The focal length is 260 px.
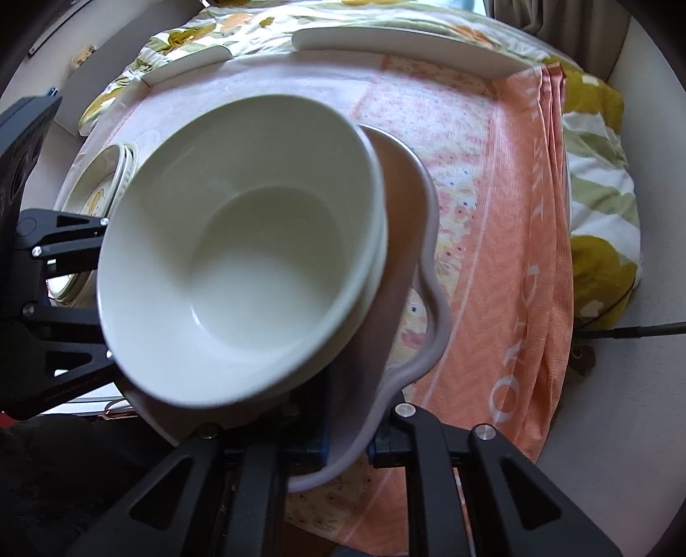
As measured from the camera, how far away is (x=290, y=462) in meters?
0.066

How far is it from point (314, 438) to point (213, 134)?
13.0 cm

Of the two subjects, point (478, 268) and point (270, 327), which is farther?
point (478, 268)

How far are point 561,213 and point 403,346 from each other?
0.108m

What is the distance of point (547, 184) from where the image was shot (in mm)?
98

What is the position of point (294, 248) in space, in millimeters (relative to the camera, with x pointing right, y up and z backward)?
(-22, 19, -114)

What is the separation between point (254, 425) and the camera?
7.1cm

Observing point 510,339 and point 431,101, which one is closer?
point 510,339

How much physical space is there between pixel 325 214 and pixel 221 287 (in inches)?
2.34

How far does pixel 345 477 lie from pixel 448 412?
66mm

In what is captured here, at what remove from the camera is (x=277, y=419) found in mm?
74

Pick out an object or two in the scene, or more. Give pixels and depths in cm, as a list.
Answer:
- orange towel (514, 256): 12.9 cm

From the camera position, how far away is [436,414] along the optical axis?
4.69 inches

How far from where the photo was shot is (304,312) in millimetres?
105

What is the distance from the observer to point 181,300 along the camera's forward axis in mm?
109

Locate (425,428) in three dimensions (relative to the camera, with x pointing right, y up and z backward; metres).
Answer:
(0.025, -0.041, -0.069)

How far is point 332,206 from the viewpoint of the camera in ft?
0.364
